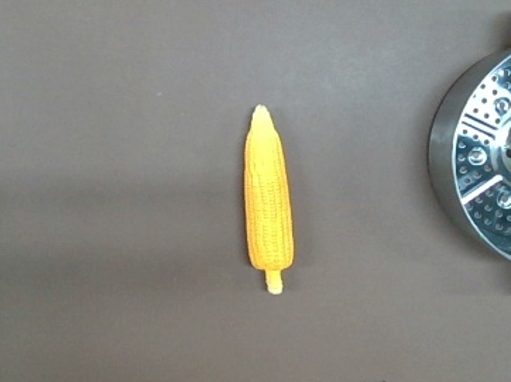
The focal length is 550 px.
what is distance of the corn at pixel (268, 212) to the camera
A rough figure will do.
58 cm

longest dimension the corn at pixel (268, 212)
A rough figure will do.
21 cm

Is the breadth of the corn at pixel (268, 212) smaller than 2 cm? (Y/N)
N

